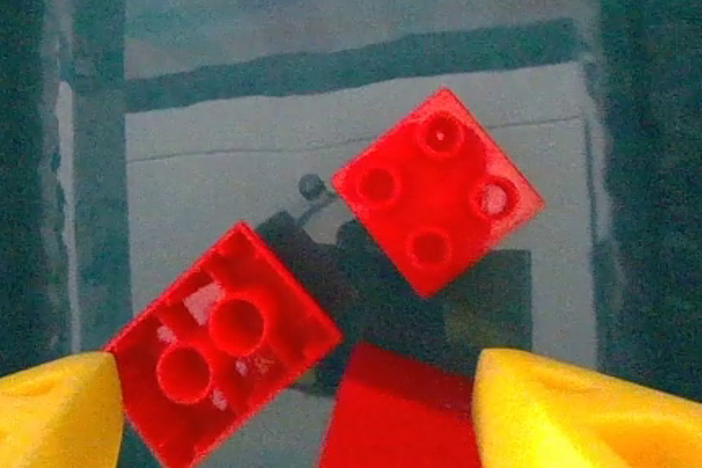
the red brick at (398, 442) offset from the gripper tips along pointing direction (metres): 0.013
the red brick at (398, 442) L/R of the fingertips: right
